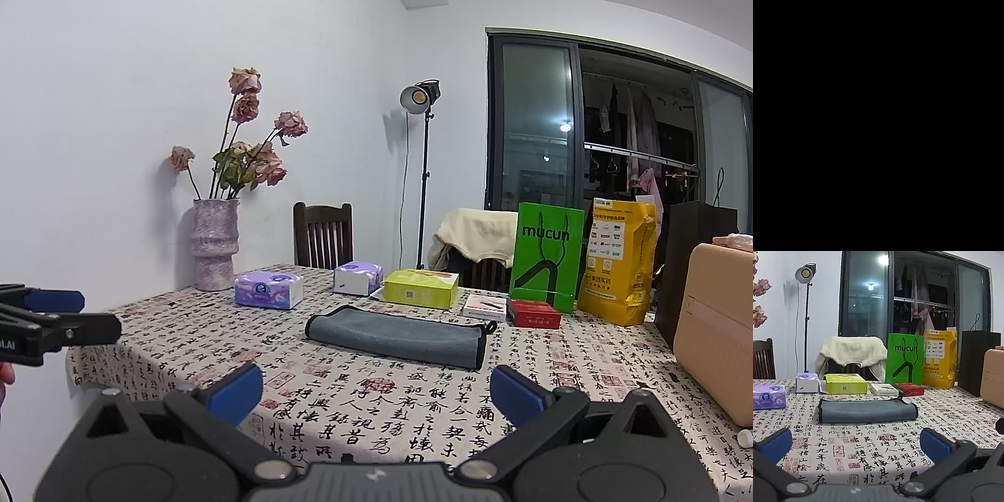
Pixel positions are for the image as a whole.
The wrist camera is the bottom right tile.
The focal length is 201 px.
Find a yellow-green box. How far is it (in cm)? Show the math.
Location: (845, 384)
Endpoints: (826, 384), (867, 384)
Size in the image = 867 - 826 = 41 px
Real size: about 17.3 cm
Depth = focal length * real size / size in the image = 201 * 17.3 / 41 = 84.8 cm
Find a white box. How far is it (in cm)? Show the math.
Location: (807, 383)
Endpoints: (795, 382), (819, 383)
Size in the image = sqrt((819 - 795)^2 + (383 - 382)^2) = 24 px
Real size: about 9.9 cm
Depth = focal length * real size / size in the image = 201 * 9.9 / 24 = 82.9 cm
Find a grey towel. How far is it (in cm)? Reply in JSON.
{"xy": [867, 411], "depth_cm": 57.9}
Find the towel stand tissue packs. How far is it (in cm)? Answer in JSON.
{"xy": [766, 397], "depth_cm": 59.9}
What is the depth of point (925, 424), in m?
0.557
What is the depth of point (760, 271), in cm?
115.8
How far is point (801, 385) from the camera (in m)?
0.818
